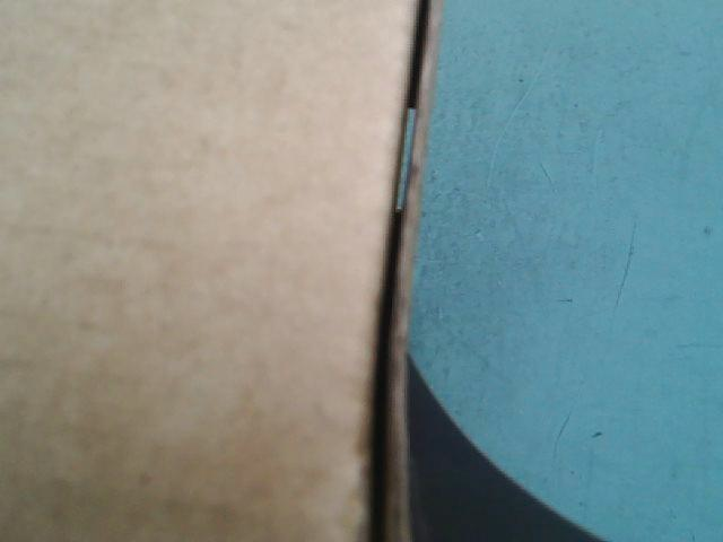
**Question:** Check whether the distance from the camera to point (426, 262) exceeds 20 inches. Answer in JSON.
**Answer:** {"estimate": false}

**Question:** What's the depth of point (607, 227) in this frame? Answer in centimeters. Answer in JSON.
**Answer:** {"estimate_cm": 26.3}

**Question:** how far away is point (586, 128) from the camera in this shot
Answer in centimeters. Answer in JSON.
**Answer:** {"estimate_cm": 28.4}

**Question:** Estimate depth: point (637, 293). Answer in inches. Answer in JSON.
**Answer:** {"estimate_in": 9.8}

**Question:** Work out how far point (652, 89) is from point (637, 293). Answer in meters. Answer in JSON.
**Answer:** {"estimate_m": 0.113}

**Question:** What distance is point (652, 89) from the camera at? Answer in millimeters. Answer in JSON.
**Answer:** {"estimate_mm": 290}

